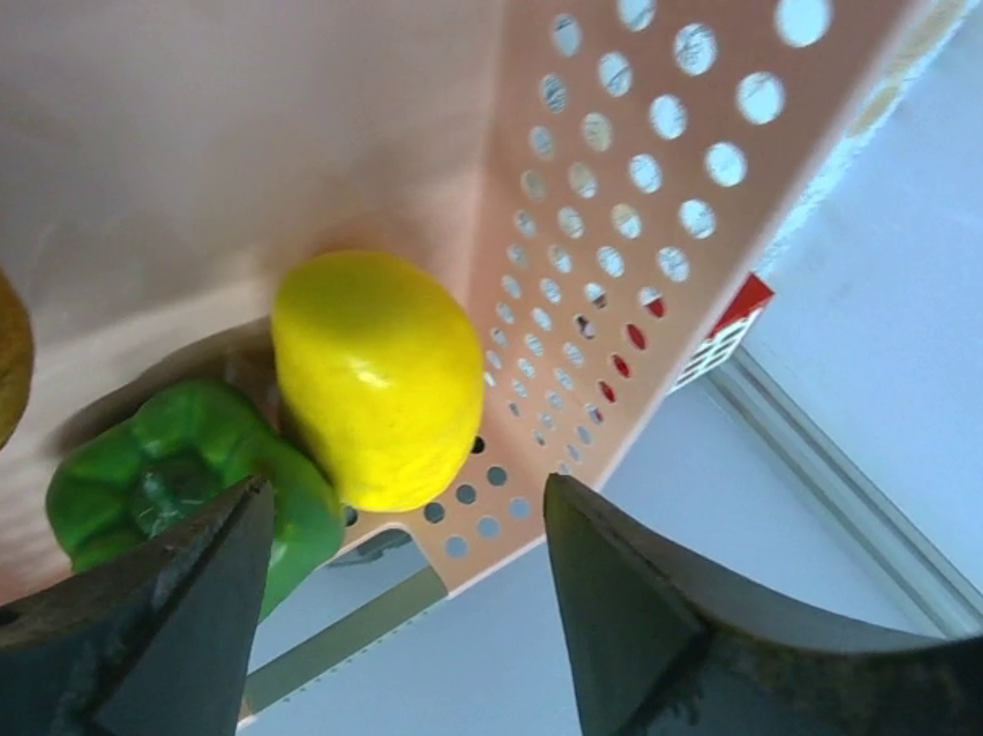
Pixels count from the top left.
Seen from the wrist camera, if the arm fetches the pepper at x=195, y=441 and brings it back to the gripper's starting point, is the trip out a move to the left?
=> Yes.
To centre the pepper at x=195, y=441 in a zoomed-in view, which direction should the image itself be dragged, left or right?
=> Right.
